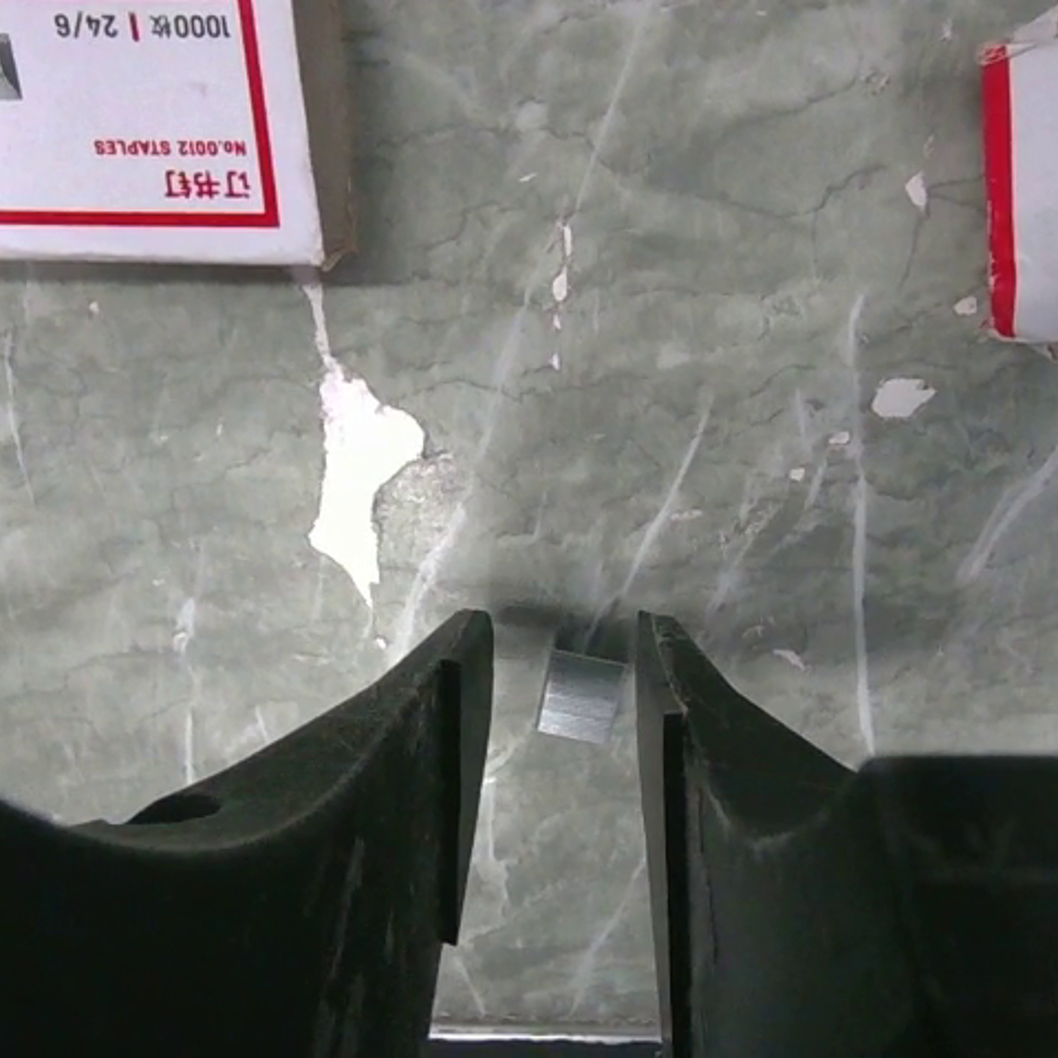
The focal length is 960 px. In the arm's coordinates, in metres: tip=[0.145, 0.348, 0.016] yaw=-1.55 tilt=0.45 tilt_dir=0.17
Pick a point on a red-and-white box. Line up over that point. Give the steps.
Red-and-white box: at (84, 131)
Spot straight below the gripper: (568, 615)
Gap right in the picture ~ -0.055 m
Gap up in the picture ~ 0.075 m
Picture right, in the arm's axes = (cos(yaw), sin(yaw)) = (cos(-1.55), sin(-1.55)) = (0.021, -1.000)
Picture up, in the arm's axes = (-sin(yaw), cos(yaw)) = (1.000, 0.021)
Move = gap right * picture right + gap up * picture up = -0.055 * (0.021, -1.000) + 0.075 * (1.000, 0.021) = (0.074, 0.057) m
Target = tip + move = (0.145, 0.348) + (0.074, 0.057) = (0.219, 0.405) m
Length of the move = sqrt(0.074**2 + 0.057**2) = 0.093 m
Lined up before moving (within 0.02 m)? 0.093 >= 0.02, so no
